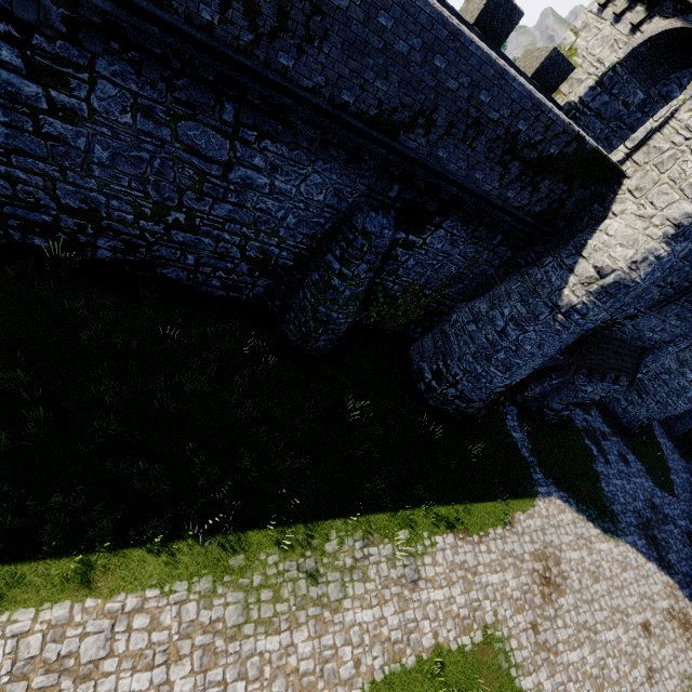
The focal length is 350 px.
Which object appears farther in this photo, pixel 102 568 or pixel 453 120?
pixel 453 120

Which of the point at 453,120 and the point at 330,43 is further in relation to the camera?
the point at 453,120

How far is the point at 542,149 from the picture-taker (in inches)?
384

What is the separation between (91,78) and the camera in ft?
23.9

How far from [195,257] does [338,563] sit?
10.6 m

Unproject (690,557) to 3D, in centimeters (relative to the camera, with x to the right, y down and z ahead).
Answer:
(2012, 1235, 2022)

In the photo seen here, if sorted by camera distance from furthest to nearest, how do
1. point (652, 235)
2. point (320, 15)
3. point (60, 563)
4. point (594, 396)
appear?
point (594, 396)
point (652, 235)
point (60, 563)
point (320, 15)

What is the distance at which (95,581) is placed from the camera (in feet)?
24.6

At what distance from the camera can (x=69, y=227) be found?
10023 mm

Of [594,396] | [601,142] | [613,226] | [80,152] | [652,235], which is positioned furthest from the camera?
[594,396]

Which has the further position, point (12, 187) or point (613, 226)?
point (613, 226)

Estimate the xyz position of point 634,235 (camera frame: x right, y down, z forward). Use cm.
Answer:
(862, -332, 1035)

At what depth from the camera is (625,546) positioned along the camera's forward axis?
1753cm

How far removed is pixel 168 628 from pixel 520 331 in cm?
1342

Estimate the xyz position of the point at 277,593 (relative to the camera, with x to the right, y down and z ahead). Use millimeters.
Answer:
(-1777, 6393, 8953)

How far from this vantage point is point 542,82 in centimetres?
1227

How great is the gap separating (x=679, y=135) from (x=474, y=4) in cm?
720

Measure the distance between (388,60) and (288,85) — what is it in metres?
2.22

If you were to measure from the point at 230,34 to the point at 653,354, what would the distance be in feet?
68.3

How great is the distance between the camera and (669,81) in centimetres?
1405

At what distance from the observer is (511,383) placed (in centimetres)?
1460

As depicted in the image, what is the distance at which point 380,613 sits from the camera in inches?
390

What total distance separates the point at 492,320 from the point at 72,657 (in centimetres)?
1474
